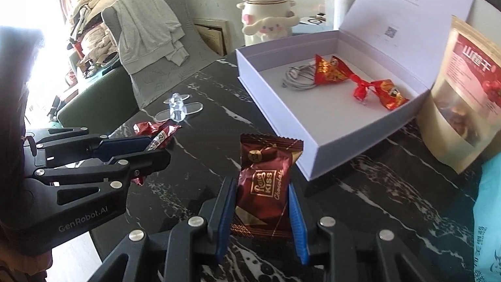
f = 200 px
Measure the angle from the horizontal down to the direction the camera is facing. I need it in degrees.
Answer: 51
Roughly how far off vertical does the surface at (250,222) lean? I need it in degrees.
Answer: 66
